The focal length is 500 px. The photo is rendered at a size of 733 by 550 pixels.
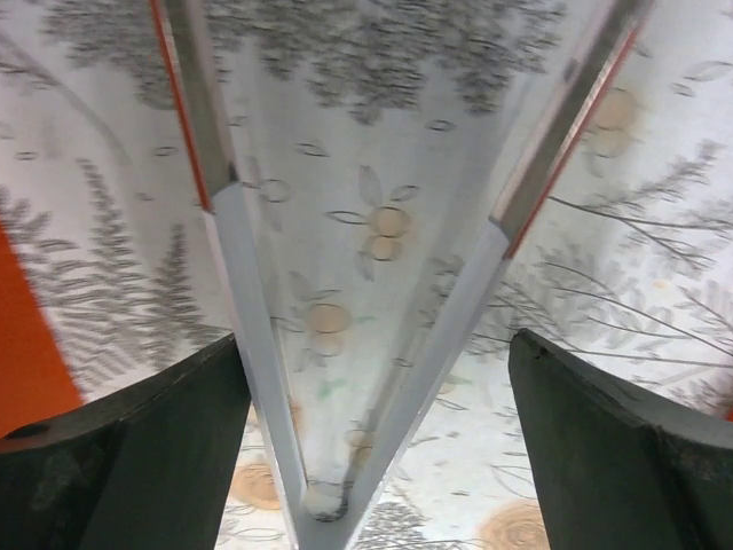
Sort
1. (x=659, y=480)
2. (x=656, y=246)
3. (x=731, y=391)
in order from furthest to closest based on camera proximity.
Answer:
1. (x=731, y=391)
2. (x=656, y=246)
3. (x=659, y=480)

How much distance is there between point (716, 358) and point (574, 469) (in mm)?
83

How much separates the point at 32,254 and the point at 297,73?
9.5 cm

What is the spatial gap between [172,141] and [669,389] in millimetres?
165

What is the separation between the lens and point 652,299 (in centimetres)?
14.0

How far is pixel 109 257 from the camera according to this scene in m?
0.145

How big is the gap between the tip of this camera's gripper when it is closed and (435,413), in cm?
3.6

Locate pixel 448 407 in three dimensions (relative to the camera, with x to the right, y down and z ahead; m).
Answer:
(0.027, 0.044, 0.164)

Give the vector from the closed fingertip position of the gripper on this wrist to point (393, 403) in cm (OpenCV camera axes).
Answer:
(0.4, 2.3, 1.5)

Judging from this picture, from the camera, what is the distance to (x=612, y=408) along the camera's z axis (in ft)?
0.279

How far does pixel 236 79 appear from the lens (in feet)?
0.389

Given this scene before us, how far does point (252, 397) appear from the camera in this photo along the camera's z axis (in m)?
0.157

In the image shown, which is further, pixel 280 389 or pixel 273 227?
pixel 280 389

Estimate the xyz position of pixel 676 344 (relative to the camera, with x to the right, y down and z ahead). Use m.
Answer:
(0.095, 0.021, 0.146)

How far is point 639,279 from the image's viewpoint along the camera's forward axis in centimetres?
13.7

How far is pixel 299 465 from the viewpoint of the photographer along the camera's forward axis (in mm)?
180

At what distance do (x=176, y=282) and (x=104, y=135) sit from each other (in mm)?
44

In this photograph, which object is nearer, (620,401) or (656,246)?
(620,401)

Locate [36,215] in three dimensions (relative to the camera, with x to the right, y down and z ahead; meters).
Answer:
(-0.092, -0.016, 0.140)

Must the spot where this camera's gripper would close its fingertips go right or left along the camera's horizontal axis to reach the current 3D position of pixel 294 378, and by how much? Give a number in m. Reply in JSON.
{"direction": "left", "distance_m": 0.028}

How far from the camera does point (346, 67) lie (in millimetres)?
116

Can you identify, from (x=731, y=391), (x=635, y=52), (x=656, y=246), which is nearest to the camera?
(x=635, y=52)

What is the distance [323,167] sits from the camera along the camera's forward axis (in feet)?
0.419

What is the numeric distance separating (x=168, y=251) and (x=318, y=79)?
0.065m

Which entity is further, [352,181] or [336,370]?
[336,370]

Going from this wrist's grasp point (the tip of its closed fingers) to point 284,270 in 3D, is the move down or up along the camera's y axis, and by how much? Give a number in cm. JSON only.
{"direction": "up", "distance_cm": 2.1}

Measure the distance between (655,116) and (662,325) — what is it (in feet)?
0.207
